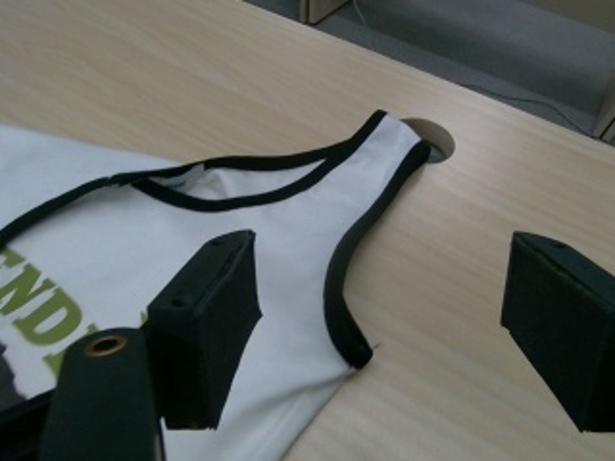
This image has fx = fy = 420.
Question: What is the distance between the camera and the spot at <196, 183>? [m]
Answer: ~0.265 m

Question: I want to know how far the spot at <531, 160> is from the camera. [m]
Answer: ~0.290 m

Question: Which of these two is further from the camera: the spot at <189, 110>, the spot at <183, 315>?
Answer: the spot at <189, 110>

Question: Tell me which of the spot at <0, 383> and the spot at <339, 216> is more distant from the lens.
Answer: the spot at <339, 216>

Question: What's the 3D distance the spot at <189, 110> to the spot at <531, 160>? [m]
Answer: ~0.250 m

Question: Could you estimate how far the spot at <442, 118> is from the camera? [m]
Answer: ~0.314 m

